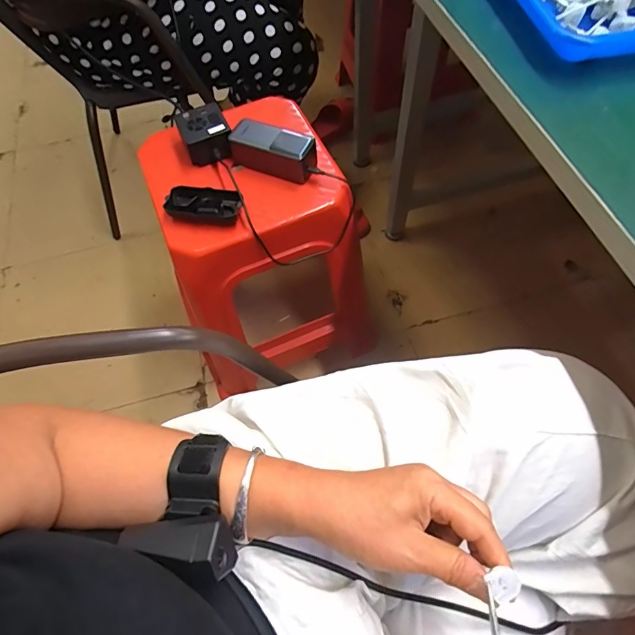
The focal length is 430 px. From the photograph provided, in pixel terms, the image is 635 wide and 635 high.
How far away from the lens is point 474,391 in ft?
1.105

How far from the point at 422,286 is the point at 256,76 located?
631mm

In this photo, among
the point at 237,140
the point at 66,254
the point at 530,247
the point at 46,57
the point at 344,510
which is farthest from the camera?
the point at 66,254

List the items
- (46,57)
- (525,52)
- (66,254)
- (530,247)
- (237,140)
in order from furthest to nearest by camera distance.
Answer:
(66,254)
(530,247)
(46,57)
(237,140)
(525,52)

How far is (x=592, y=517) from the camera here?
326 millimetres

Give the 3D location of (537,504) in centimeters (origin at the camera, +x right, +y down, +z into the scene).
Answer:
(16.2, 13.8, 31.9)

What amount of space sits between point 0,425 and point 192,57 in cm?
86.4

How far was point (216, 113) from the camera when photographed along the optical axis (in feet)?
2.225

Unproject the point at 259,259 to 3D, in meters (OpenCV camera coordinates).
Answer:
(-0.090, -0.090, 0.673)

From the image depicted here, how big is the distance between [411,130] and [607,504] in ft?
2.610

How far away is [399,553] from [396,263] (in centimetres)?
99.6

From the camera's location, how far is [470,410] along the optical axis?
1.086 feet

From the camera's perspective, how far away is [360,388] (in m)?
0.395

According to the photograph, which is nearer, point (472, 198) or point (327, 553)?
point (327, 553)

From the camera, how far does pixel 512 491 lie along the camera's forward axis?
1.063 ft

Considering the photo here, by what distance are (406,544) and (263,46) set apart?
3.135 feet

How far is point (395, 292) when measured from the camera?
112.4cm

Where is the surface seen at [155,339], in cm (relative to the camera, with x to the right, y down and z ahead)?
(-15.0, 2.1, 40.2)

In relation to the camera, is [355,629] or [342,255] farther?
[342,255]

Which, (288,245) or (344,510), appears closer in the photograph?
(344,510)

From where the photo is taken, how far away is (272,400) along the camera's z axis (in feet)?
1.421

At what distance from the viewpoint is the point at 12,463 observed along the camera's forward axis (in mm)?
248

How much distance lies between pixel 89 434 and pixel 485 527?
0.266 m
